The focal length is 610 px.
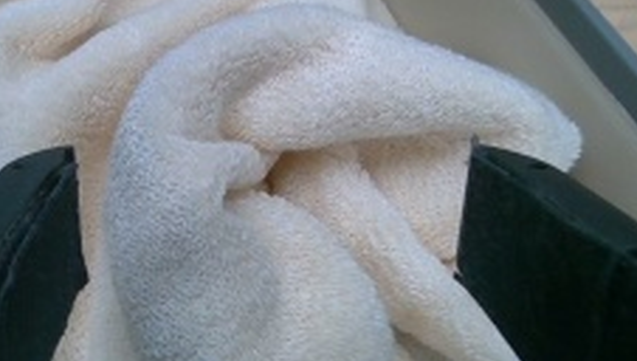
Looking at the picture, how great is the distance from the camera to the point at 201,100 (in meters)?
0.136

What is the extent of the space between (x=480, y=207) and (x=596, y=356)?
0.095 feet

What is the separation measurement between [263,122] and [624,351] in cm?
9.7

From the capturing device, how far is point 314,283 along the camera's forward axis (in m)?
0.133

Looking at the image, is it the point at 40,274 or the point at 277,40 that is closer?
the point at 40,274

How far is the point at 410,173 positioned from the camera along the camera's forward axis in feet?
0.574

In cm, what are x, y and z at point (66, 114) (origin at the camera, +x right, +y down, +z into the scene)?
(-7.2, -1.9, 16.6)

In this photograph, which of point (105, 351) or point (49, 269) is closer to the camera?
point (49, 269)

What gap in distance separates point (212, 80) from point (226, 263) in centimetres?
4.4

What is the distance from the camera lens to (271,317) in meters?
0.125

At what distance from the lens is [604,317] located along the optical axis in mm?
76

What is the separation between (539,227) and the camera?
0.286 ft

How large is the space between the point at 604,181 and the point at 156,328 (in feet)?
0.475

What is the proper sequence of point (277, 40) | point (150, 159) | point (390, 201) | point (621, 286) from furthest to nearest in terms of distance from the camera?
point (390, 201) > point (277, 40) > point (150, 159) > point (621, 286)

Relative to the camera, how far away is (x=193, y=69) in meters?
0.137

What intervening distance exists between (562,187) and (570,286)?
0.015 metres

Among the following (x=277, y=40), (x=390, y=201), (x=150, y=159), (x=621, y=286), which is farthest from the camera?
(x=390, y=201)

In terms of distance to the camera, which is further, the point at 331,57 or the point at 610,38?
the point at 610,38

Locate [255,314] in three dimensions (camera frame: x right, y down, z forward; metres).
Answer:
(-0.013, 0.027, 0.123)

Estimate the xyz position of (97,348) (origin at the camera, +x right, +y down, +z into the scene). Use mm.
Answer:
(-54, 41, 145)

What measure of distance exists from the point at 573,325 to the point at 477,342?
9.5 cm

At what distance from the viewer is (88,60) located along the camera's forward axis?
0.177 m

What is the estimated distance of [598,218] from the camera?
0.082 metres
